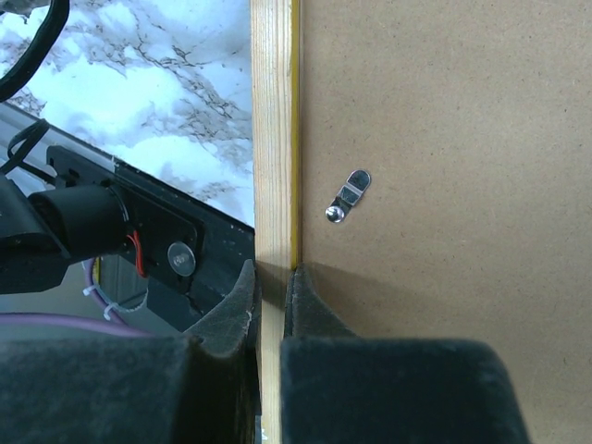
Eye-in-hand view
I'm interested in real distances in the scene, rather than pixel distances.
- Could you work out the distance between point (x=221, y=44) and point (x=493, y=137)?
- 19.1 cm
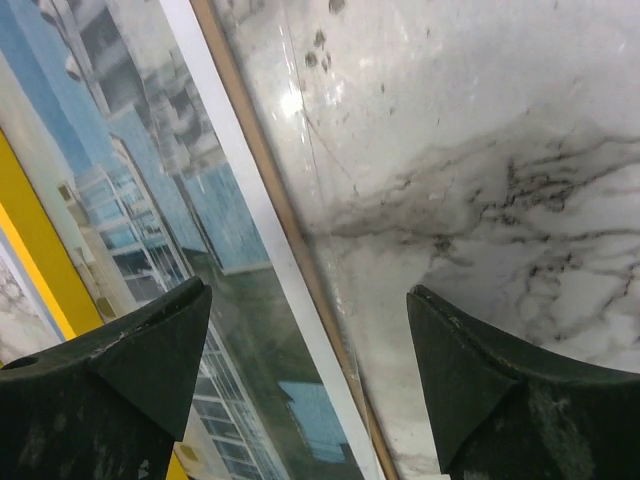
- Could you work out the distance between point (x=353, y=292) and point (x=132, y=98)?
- 13.1 cm
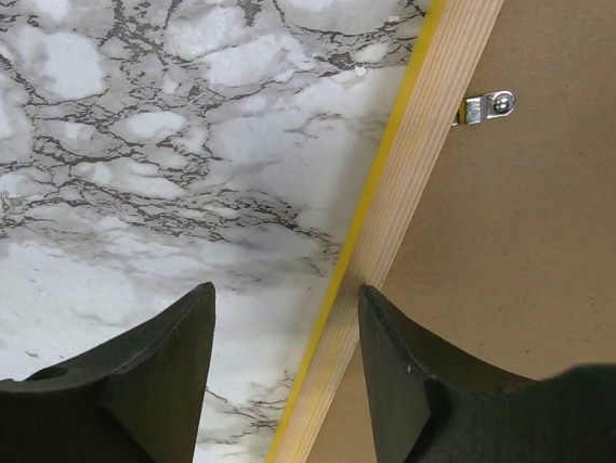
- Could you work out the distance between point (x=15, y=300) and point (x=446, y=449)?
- 19.8 cm
